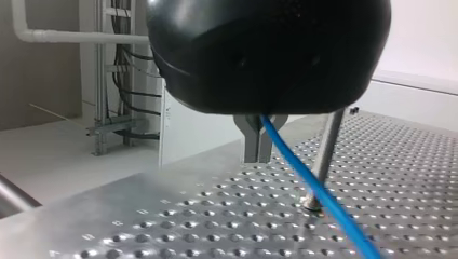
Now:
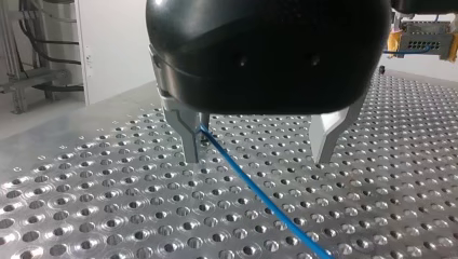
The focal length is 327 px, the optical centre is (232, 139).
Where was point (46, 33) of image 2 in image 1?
[133, 85]
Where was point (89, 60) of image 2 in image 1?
[168, 112]
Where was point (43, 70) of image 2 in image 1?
[125, 118]
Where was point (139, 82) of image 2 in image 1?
[211, 135]
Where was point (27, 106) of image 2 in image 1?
[106, 149]
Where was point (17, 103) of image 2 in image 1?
[98, 145]
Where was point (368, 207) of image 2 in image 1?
out of view
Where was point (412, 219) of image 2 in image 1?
out of view
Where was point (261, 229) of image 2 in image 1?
out of view
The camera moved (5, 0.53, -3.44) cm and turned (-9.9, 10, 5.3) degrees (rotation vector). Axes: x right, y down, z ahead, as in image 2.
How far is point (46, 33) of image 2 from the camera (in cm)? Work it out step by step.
In image 1: (133, 85)
Lens distortion: small
With the camera's turn undone = (133, 85) rotated by (9.9, -10, -5.3) degrees = (52, 32)
Parallax in x = 52 - 46 = 6 px, too small to triangulate
Depth by eye: about 181.8 cm
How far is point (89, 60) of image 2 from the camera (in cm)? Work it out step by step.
In image 1: (168, 112)
Lens distortion: small
With the camera's turn undone = (168, 112) rotated by (9.9, -10, -5.3) degrees = (98, 60)
Parallax in x = 98 - 89 = 9 px, too small to triangulate
Depth by eye: about 156.2 cm
